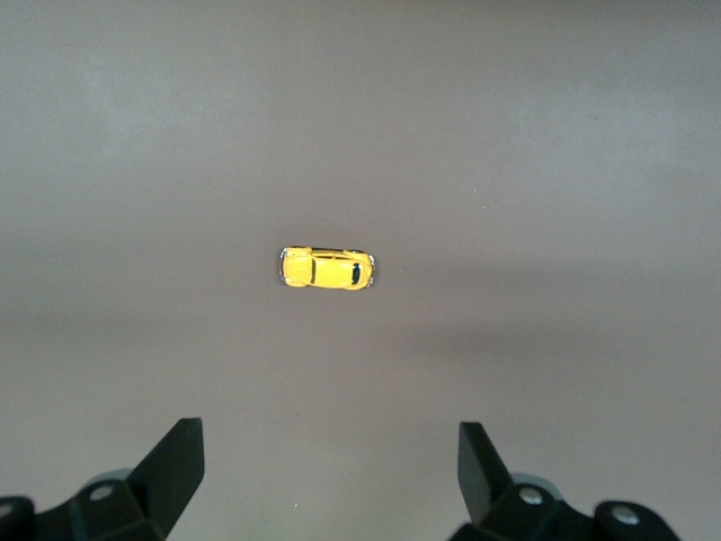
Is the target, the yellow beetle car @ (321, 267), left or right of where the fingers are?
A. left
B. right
A
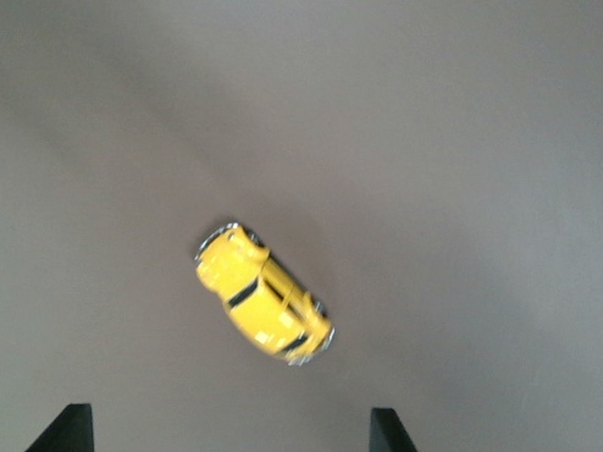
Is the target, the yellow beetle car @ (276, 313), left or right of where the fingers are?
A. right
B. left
A
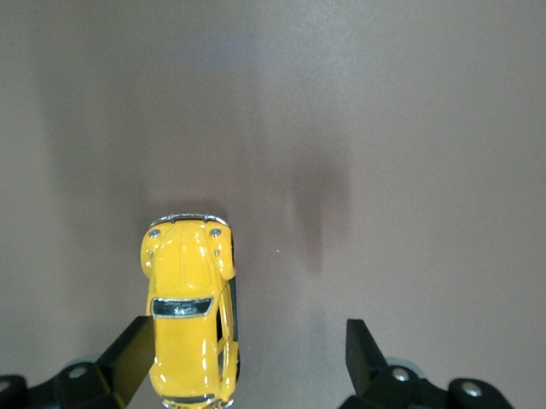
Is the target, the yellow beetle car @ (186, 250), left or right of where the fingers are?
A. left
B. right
A
